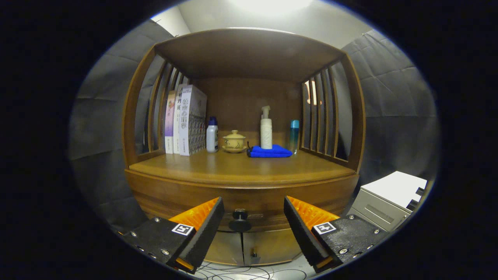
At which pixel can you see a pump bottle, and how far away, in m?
(266, 130), 0.459 m

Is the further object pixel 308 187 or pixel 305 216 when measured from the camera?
pixel 308 187

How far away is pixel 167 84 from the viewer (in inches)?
11.96

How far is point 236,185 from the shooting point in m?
0.199

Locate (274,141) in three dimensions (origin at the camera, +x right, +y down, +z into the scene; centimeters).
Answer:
(9.9, -1.5, 55.9)

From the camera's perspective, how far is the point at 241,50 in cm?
27.5

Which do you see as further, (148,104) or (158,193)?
(148,104)

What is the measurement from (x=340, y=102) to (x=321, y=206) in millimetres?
331

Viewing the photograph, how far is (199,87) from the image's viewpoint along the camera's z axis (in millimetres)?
494

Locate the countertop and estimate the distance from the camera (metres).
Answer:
(240, 167), 0.284 metres

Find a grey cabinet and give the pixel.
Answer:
[389, 200]

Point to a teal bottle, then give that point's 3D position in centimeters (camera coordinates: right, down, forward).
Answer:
(295, 134), at (16.0, -4.4, 46.5)

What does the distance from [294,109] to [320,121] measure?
17.9 centimetres

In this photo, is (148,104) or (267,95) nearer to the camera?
(148,104)

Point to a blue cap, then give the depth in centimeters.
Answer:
(213, 121), 41.2 centimeters

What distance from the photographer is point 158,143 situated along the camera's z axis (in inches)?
12.78

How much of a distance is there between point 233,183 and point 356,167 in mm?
279

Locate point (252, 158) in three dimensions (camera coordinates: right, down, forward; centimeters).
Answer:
(-0.1, 4.5, 36.5)

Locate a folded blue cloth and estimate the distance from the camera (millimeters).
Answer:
(270, 151), 391 millimeters

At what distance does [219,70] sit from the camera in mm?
423

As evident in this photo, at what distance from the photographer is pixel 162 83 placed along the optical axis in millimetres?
278

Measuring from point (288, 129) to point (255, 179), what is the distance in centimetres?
40.0

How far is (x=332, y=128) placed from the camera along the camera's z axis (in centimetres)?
32.5
